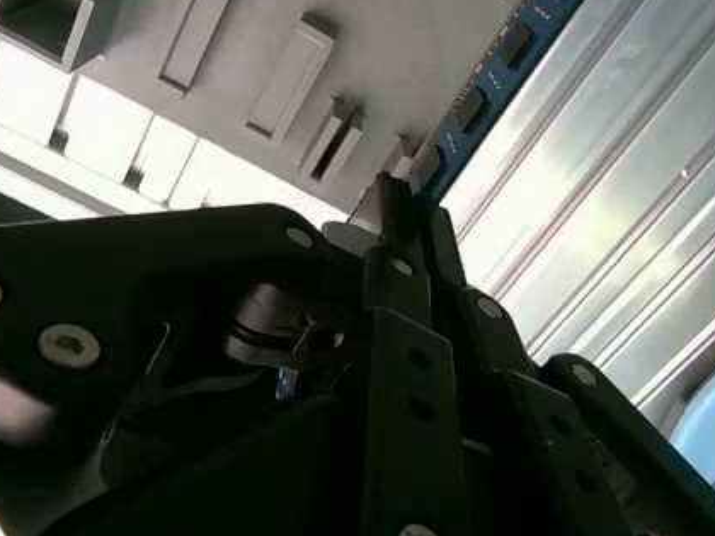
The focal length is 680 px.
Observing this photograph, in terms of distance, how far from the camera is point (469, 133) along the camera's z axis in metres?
0.156

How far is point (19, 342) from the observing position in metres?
0.070

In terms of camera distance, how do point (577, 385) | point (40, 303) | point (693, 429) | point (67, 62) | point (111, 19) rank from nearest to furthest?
point (40, 303)
point (577, 385)
point (67, 62)
point (111, 19)
point (693, 429)

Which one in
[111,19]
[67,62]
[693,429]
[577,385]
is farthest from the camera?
[693,429]

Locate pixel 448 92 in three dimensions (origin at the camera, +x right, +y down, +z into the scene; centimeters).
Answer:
(4.2, -8.0, 30.9)

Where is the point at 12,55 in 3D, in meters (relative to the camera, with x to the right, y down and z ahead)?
(-0.161, -0.099, 0.312)

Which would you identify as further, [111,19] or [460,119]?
[111,19]

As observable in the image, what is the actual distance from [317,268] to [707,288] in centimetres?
31.9

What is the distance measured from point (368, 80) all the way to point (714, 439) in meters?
0.273

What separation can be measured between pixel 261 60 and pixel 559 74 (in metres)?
0.136

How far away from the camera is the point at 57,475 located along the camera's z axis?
0.233ft

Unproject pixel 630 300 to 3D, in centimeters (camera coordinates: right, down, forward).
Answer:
(15.0, 1.8, 37.1)

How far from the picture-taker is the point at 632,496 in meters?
0.106

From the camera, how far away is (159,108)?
1.034 ft

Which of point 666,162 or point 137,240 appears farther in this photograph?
point 666,162

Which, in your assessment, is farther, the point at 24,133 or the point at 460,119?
the point at 24,133

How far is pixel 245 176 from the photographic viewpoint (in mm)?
340

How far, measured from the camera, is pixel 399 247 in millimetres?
137

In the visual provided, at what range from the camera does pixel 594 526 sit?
7.9 centimetres

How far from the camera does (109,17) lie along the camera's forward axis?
28.5 cm

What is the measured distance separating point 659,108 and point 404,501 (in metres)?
0.299

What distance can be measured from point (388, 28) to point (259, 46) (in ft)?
0.189

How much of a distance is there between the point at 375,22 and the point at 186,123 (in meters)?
0.100
